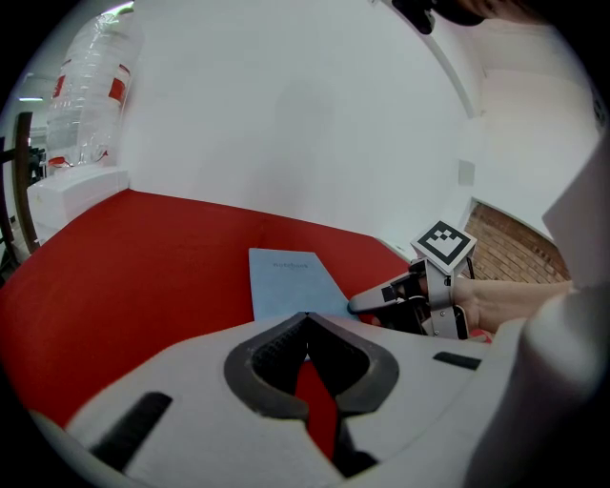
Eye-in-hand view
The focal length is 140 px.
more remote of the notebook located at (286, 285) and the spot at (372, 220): the spot at (372, 220)
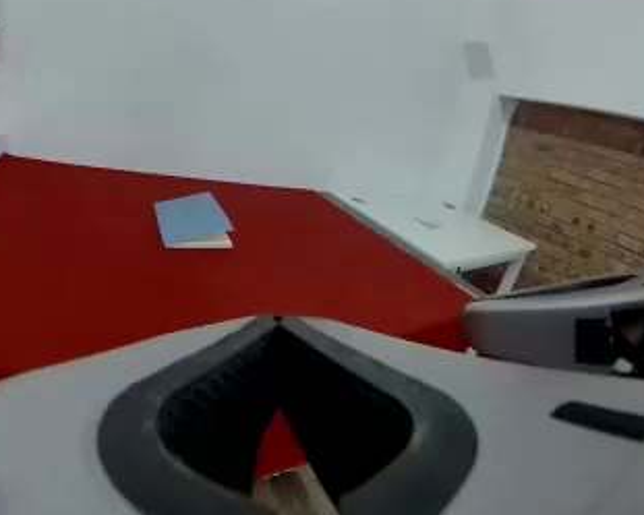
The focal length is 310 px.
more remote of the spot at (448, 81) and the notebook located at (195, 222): the spot at (448, 81)
